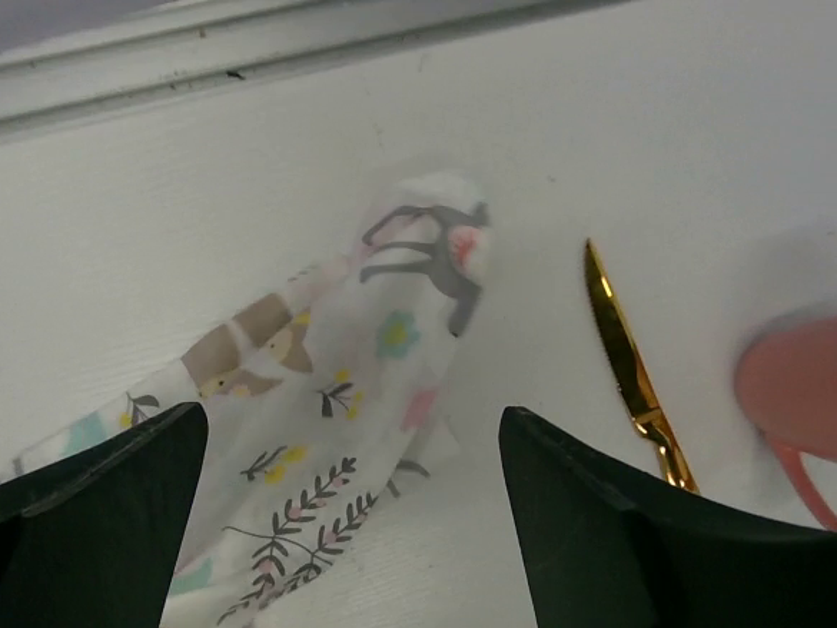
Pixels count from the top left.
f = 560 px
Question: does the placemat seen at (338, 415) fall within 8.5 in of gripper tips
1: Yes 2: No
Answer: 1

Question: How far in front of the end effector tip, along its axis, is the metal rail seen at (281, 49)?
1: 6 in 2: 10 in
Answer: 2

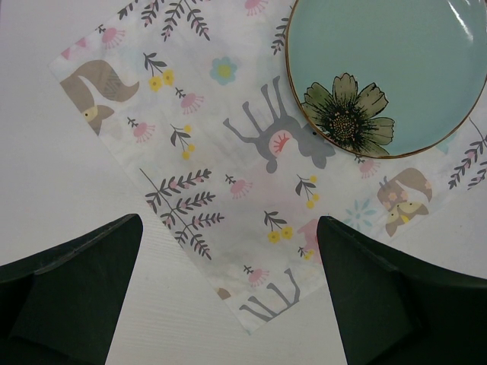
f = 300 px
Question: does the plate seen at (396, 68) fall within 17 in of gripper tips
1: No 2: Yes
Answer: 2

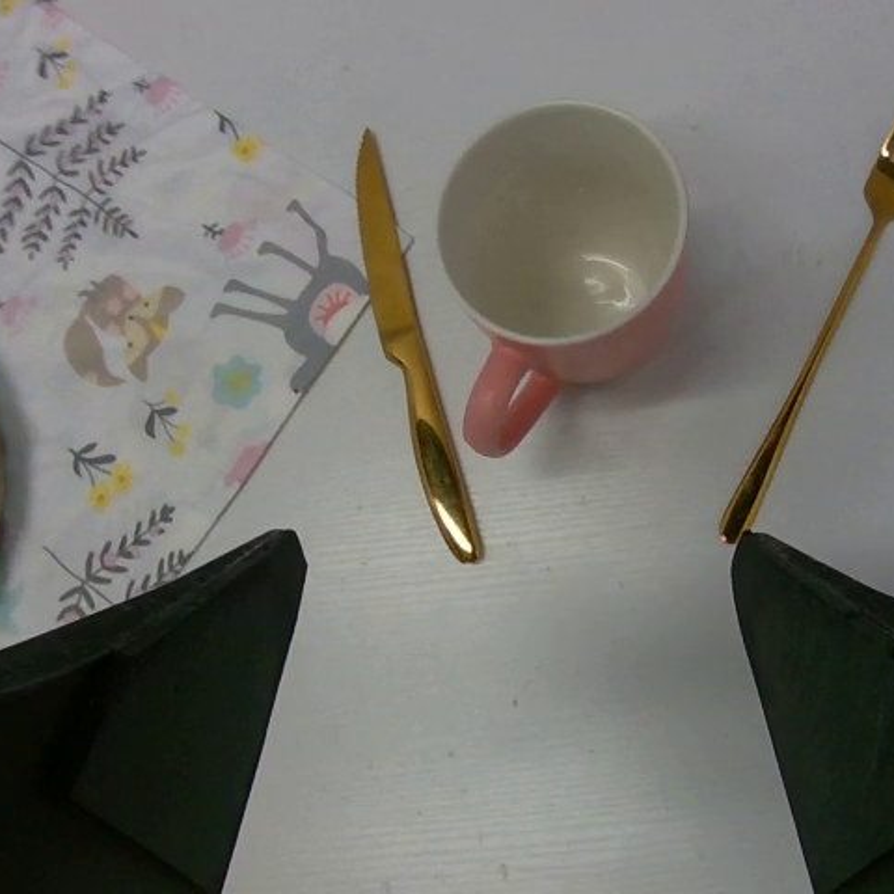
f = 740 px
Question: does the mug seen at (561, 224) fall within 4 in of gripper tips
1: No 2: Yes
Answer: 1

